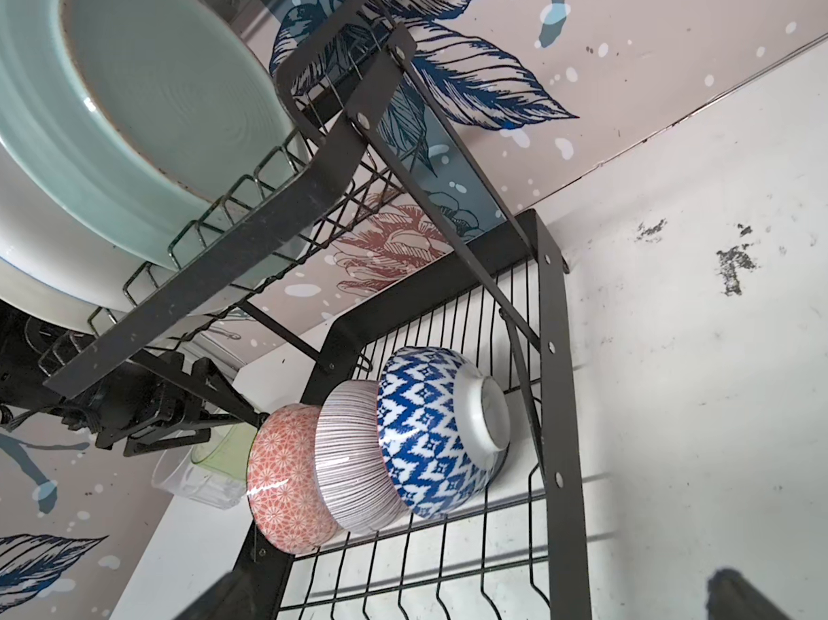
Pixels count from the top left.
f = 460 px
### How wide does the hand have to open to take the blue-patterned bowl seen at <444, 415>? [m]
Approximately 0.089 metres.

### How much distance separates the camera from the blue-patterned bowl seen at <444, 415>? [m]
The depth is 0.285 metres.

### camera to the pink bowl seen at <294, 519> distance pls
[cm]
The depth is 34.5 centimetres.

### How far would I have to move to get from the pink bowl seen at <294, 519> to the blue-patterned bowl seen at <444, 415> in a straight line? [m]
Around 0.156 metres.

